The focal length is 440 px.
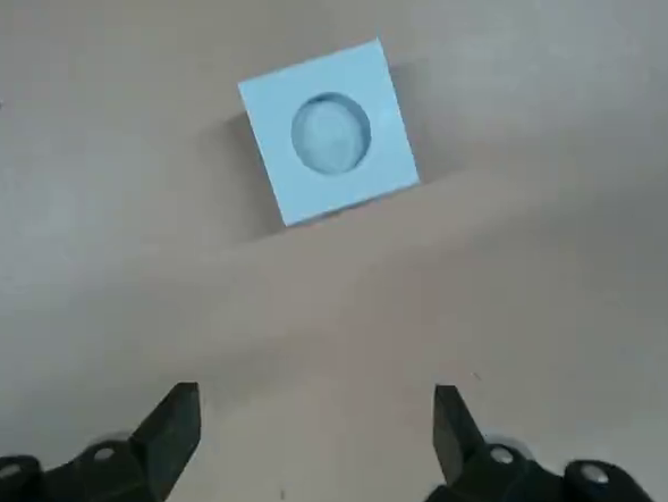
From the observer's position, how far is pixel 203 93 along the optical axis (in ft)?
1.110

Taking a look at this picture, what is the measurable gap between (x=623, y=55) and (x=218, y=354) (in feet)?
1.353

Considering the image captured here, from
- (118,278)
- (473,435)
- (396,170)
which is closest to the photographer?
(473,435)

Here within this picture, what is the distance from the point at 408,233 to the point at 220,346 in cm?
18.5

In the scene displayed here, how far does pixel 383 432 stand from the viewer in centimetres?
39.4

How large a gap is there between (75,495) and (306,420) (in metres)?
0.318

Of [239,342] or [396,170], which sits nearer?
[396,170]

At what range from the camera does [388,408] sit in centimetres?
39.1

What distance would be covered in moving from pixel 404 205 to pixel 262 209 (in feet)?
0.377

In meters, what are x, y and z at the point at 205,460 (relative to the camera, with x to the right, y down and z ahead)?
(-0.114, 0.187, 0.392)

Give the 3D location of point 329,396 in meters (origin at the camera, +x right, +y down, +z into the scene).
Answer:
(-0.004, 0.128, 0.386)

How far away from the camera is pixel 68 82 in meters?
0.333

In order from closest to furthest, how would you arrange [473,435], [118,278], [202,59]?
[473,435] < [202,59] < [118,278]

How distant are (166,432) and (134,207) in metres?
0.273

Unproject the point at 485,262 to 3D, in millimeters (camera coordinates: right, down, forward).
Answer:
(129, 10, 371)

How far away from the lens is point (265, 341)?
375 mm

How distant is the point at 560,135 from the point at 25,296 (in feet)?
1.498

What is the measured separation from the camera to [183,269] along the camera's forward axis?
0.361m

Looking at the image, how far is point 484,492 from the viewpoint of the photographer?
83 millimetres

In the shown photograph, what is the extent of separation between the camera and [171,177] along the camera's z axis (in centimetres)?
34.8

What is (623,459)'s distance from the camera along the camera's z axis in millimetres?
410

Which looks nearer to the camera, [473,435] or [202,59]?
[473,435]
